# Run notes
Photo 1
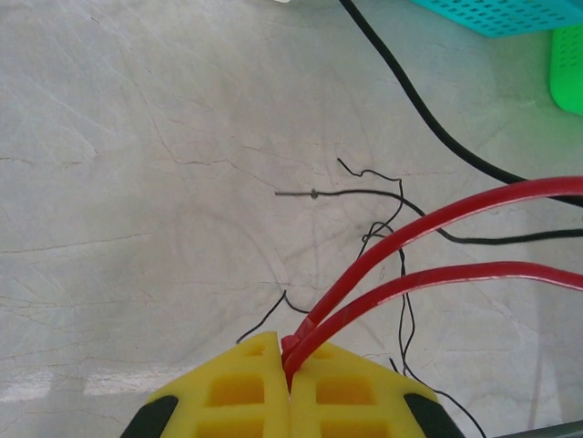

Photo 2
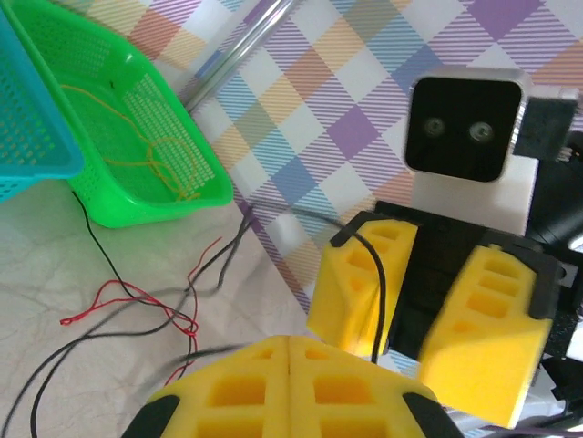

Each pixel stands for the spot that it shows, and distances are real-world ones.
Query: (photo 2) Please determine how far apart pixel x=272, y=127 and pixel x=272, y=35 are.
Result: 216 mm
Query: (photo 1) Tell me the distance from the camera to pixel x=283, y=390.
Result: 65 mm
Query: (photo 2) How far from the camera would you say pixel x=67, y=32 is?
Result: 556 mm
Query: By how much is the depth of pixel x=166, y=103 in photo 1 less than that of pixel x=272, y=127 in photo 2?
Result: 627 mm
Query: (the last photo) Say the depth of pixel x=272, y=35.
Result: 844 mm
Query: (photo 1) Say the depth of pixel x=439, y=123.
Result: 334 mm
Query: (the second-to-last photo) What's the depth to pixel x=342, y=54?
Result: 289 mm
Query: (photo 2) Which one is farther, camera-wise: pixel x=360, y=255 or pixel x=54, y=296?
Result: Pixel x=54, y=296
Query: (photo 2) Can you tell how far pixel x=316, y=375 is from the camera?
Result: 71 mm
